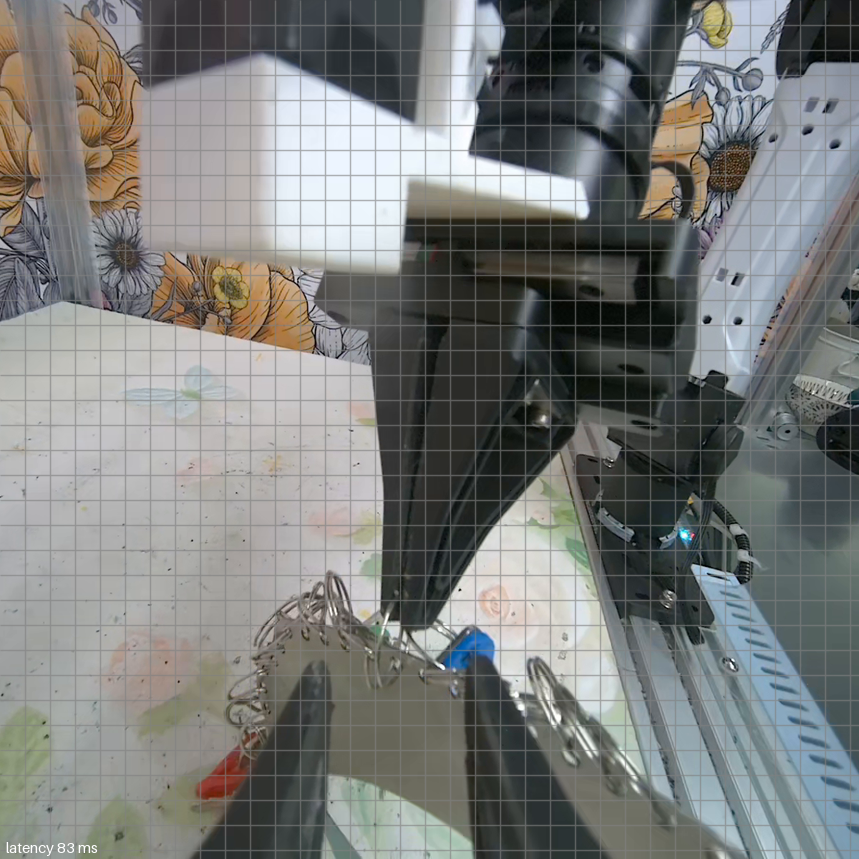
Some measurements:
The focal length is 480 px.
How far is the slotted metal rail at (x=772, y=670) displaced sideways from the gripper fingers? 26.1 centimetres to the right
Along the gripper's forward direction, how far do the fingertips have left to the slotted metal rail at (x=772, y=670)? 15.9 centimetres
